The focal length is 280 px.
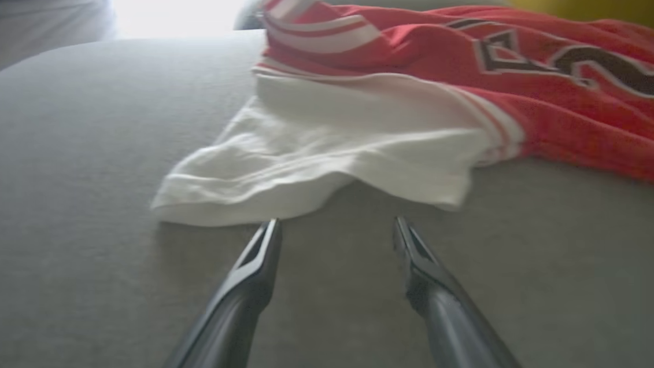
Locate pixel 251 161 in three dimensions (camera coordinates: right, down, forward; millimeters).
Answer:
(-36, -11, 135)

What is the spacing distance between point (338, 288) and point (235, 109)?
0.414 ft

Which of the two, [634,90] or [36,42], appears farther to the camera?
[36,42]

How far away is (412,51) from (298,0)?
0.266 ft

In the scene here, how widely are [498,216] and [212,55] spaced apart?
0.24 meters

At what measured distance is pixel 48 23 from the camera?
136.4 centimetres

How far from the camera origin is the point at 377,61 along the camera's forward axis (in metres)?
0.19

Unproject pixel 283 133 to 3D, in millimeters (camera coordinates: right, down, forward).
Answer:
(-24, -27, 155)

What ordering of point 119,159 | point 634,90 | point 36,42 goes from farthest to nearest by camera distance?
point 36,42 → point 634,90 → point 119,159

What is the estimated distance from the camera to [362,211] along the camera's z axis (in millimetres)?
122

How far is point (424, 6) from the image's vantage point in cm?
50.5

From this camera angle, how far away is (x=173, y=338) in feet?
0.29

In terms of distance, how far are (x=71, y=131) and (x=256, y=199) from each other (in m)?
0.14

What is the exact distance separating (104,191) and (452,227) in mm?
155

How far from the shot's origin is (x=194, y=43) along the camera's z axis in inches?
10.26

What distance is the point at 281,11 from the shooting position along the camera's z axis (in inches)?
7.08

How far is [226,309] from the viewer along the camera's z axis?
0.215ft

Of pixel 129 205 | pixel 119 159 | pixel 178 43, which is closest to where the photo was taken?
pixel 129 205

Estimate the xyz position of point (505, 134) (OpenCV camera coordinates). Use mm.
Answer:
(82, -23, 127)

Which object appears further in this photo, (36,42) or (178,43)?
(36,42)

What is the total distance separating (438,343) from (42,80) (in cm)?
32.1

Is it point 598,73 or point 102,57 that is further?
point 102,57

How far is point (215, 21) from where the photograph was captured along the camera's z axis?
57.09 inches
